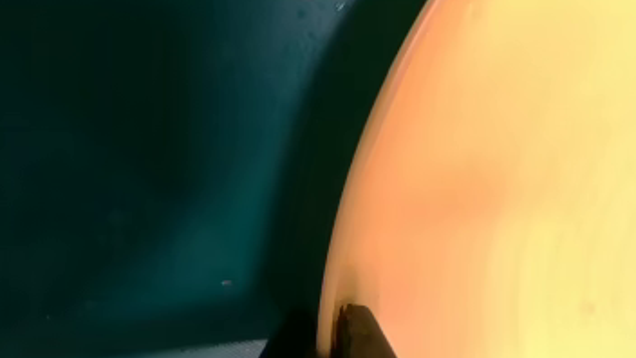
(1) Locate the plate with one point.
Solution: (615, 161)
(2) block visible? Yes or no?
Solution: no
